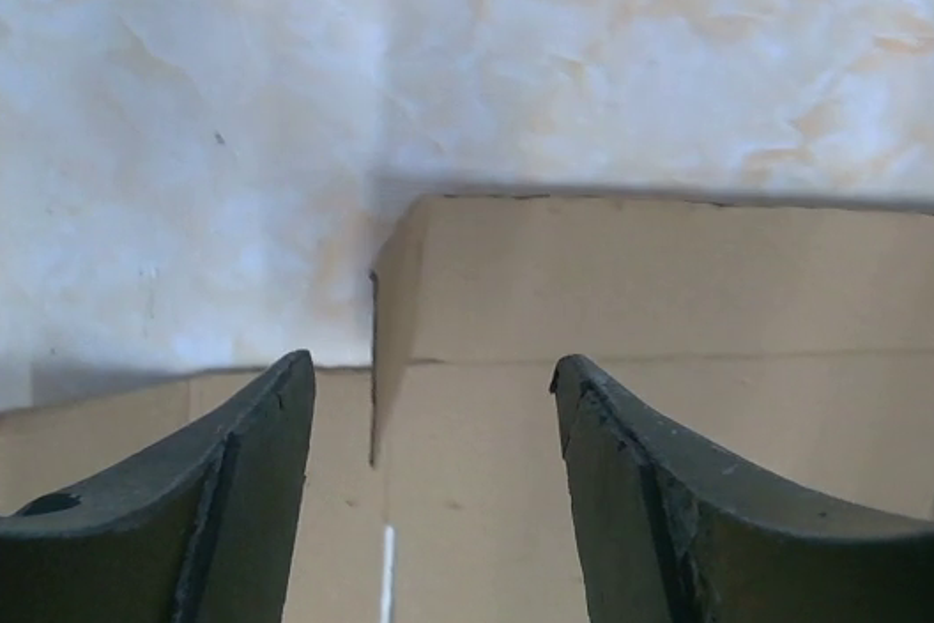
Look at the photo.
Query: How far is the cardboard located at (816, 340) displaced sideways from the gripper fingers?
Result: Right by 14.6 cm.
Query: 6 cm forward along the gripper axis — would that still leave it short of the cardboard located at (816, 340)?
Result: Yes.
